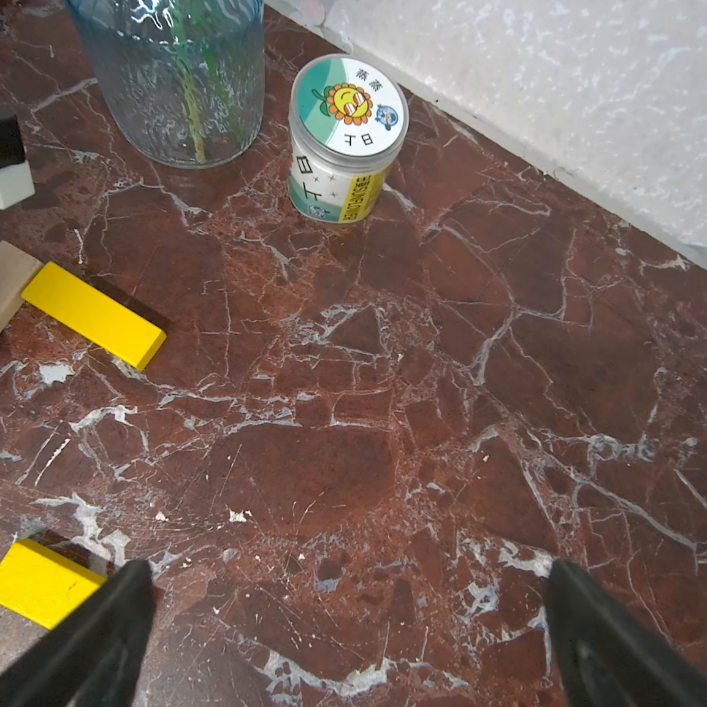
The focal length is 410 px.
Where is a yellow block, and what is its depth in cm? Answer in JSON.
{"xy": [60, 294], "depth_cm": 28.6}
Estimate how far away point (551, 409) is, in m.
0.360
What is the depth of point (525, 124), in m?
0.432
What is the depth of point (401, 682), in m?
0.285
